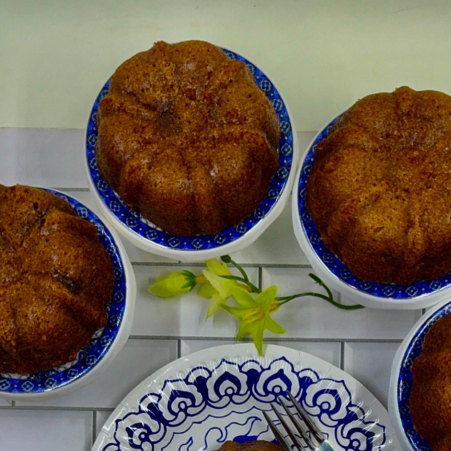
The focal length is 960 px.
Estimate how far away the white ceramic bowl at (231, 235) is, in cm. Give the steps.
Edge pixels: (85, 156), (297, 156)
Physical span ≈ 10.4 cm
Span in the image = 297 - 85 = 212 px
Distance from the camera = focal length * physical span / span in the image = 960 * 10.4 / 212 = 47.1 cm
